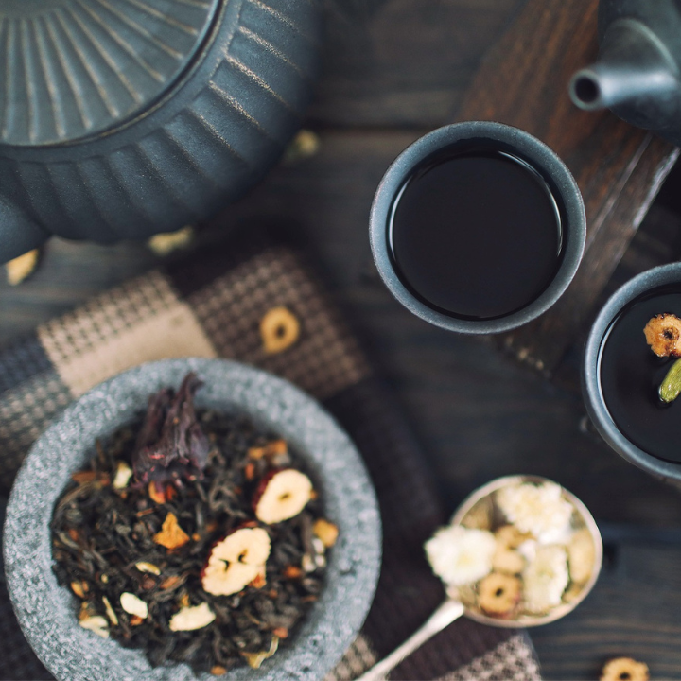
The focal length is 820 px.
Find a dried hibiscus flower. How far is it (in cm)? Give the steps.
Position in the image: (170, 438)
Opposite edges: (158, 490), (189, 373)
Apparent span = √((189 − 158)² + (490 − 373)²) = 121 px
True span ≈ 3.6 cm
Distance from the camera = focal length × true span / apparent span = 820 × 3.6 / 121 = 24.4 cm
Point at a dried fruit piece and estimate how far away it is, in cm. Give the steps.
Position in the image: (235, 562)
Opposite edges: (207, 592), (266, 531)
Apparent span = √((266 − 207)² + (592 − 531)²) = 85 px
True span ≈ 2.5 cm
Distance from the camera = focal length × true span / apparent span = 820 × 2.5 / 85 = 24.1 cm
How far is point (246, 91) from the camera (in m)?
0.219
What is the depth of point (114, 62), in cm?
20.0
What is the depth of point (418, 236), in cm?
23.7
